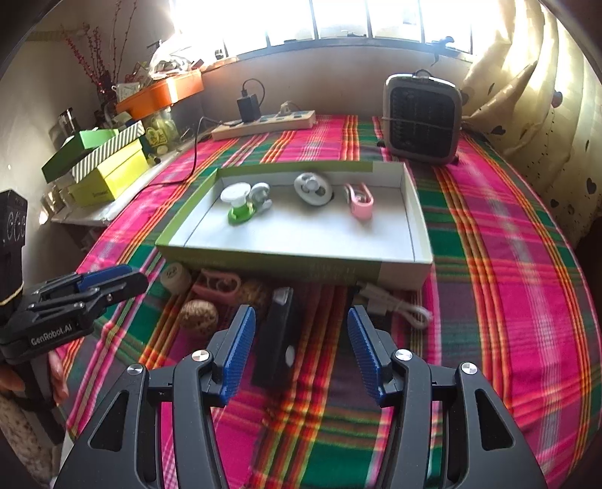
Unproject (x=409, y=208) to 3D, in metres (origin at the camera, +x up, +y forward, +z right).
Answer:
(0.044, 0.212, 0.111)

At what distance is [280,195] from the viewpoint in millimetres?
275

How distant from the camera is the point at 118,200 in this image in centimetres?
40.1

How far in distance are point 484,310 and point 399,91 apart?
0.940 ft

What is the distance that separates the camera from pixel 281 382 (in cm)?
12.3

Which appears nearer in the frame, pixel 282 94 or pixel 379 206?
pixel 379 206

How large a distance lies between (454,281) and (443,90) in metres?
0.250

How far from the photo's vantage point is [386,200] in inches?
9.48

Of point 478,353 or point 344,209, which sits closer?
point 478,353

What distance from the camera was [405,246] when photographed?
0.194m

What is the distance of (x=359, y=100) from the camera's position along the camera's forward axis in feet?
1.641

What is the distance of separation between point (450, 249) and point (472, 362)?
0.109m

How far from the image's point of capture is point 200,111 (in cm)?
58.9

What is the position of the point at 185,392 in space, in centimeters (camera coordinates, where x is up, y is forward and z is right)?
(-4.4, 5.7, -3.6)

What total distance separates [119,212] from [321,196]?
396 mm

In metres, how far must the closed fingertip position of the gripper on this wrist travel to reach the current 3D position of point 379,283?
0.071

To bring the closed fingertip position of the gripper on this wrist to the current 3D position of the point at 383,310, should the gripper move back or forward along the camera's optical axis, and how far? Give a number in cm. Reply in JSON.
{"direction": "forward", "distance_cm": 2.5}

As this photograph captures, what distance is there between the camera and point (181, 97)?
0.469 metres

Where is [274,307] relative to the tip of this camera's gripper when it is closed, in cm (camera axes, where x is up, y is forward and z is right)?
(0.1, 1.9, -1.8)

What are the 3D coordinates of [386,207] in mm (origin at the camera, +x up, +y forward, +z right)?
(48, 233, 93)

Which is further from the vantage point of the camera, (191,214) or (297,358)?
(191,214)

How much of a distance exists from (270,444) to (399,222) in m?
0.219

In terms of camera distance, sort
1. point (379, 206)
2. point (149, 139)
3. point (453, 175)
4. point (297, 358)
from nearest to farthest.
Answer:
point (297, 358) → point (379, 206) → point (453, 175) → point (149, 139)

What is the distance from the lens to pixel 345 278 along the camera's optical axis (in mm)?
169

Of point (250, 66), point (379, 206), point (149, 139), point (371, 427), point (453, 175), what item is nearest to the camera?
point (371, 427)

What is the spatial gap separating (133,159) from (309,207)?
0.497 metres

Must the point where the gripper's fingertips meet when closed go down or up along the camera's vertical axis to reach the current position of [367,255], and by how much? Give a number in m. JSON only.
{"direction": "up", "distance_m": 0.034}
